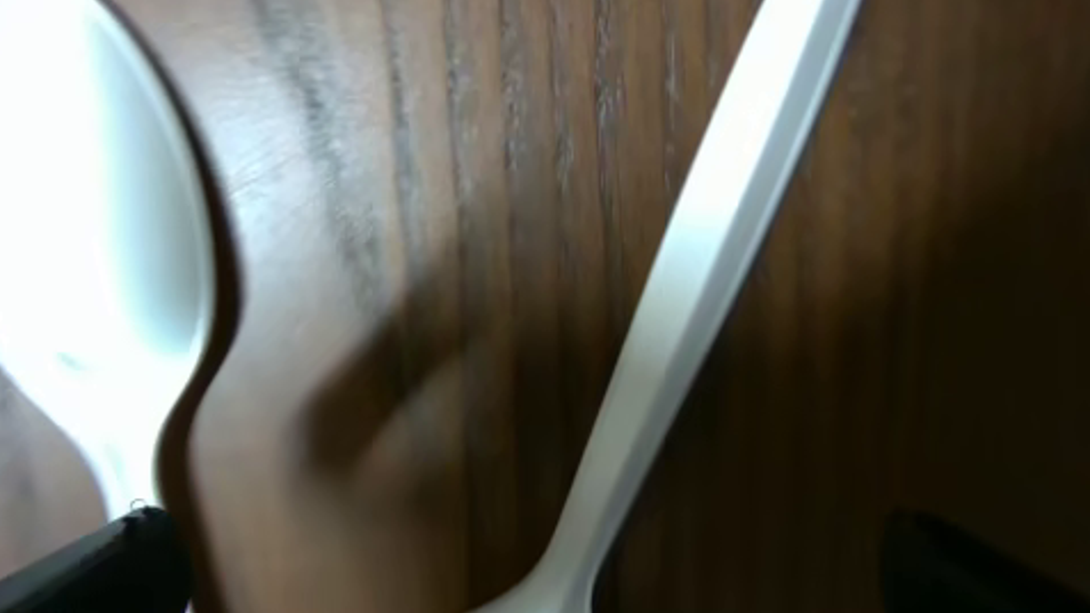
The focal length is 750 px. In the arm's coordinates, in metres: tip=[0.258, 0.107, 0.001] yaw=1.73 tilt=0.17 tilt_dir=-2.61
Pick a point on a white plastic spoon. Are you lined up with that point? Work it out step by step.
White plastic spoon: pixel (74, 197)
Spot straight below the gripper: (524, 488)
Offset right in the picture ≈ -0.062 m
Offset up in the picture ≈ 0.042 m
Picture right, in the arm's axes = (cos(yaw), sin(yaw)) = (cos(1.73), sin(1.73)) = (-0.159, 0.987)
Picture up, in the arm's axes = (-sin(yaw), cos(yaw)) = (-0.987, -0.159)
Move = offset right * picture right + offset up * picture up = -0.062 * (-0.159, 0.987) + 0.042 * (-0.987, -0.159) = (-0.032, -0.068) m
Target = tip + move = (0.258, 0.107) + (-0.032, -0.068) = (0.226, 0.039) m
Length of the move = sqrt((-0.032)^2 + (-0.068)^2) = 0.075 m
Lined up (within 0.02 m)? 0.075 >= 0.02, so no
